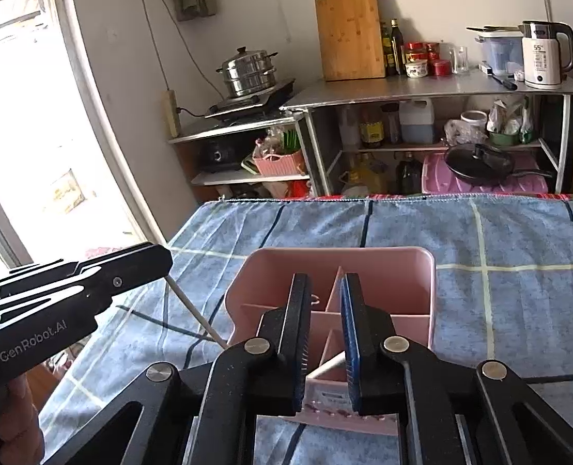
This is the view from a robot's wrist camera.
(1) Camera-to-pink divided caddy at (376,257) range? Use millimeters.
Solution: roughly 231 mm
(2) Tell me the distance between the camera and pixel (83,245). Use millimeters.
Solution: roughly 2468 mm
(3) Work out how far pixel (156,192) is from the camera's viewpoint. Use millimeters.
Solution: roughly 1467 mm
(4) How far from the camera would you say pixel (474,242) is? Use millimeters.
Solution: roughly 372 mm
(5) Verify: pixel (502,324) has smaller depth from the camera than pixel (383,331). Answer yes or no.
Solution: no
